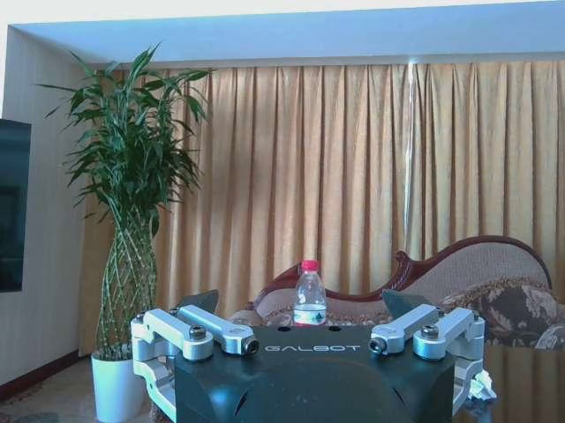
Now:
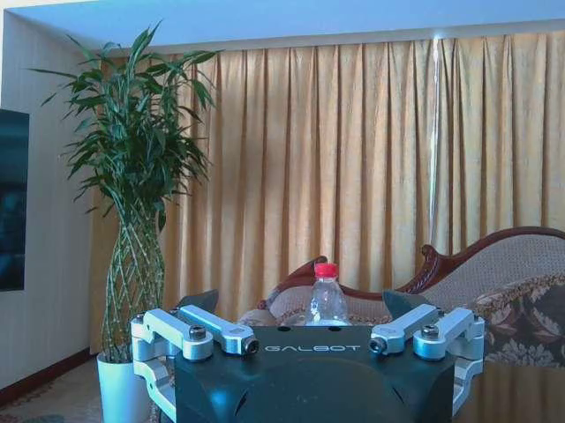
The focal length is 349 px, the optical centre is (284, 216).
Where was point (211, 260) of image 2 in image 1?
[200, 264]
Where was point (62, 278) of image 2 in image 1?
[54, 281]
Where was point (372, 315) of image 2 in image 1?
[351, 314]
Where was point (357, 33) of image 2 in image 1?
[341, 57]
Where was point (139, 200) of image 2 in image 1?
[134, 207]
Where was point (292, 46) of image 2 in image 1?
[280, 65]
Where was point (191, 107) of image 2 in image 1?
[183, 120]
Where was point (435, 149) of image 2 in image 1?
[410, 163]
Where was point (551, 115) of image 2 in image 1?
[511, 136]
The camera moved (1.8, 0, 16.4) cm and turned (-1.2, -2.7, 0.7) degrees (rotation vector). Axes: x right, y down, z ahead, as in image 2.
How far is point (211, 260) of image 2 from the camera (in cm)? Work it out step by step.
Match in image 1: (200, 264)
Lens distortion: small
Corrected for the turn = (200, 264) rotated by (1.2, 2.7, -0.7) degrees = (218, 257)
Shift in x = 218 - 211 = 7 px, too small to triangulate
Depth ≈ 255.0 cm
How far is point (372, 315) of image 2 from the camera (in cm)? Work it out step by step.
Match in image 1: (351, 314)
Lens distortion: small
Corrected for the turn = (351, 314) rotated by (1.2, 2.7, -0.7) degrees = (369, 306)
Shift in y = 306 - 315 = -9 px, too small to triangulate
Depth ≈ 170.1 cm
